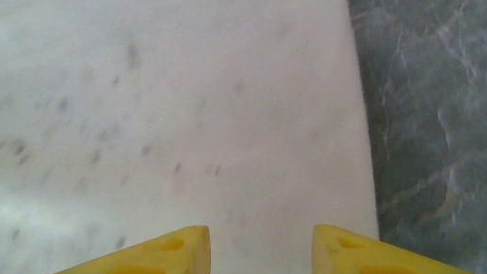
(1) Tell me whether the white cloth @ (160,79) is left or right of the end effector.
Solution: Left, judging by the image.
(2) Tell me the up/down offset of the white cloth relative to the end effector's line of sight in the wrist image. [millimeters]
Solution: The white cloth is 26 mm up.
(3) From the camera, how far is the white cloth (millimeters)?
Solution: Close to 123 mm.
